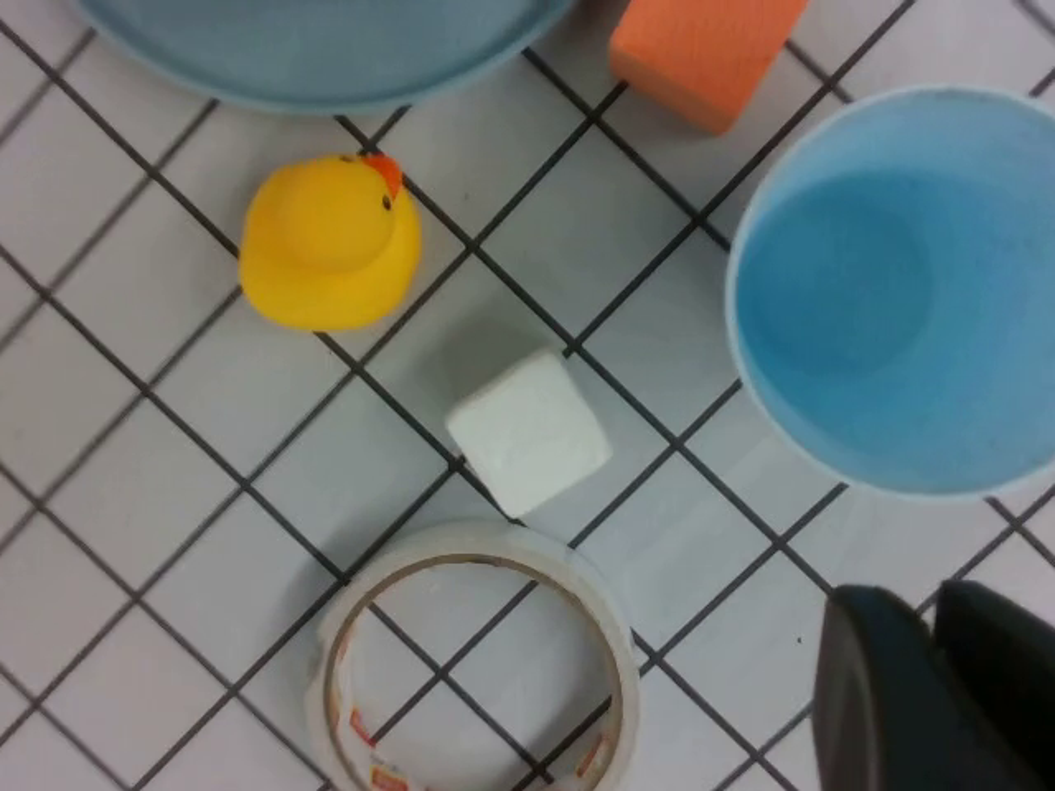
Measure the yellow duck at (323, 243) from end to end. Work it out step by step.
Actual span ~ 4.8 cm
Edges: (241, 243), (421, 243)
Span in pixels = 421 - 241 = 180 px
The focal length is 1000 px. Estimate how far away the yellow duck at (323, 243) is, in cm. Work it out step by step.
Depth = focal length * actual span / span in pixels = 1000 * 4.8 / 180 = 26.7 cm
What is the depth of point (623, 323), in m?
0.283
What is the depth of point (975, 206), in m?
0.247
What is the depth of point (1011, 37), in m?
0.268
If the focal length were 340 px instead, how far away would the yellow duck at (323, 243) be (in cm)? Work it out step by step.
Depth = focal length * actual span / span in pixels = 340 * 4.8 / 180 = 9.1 cm
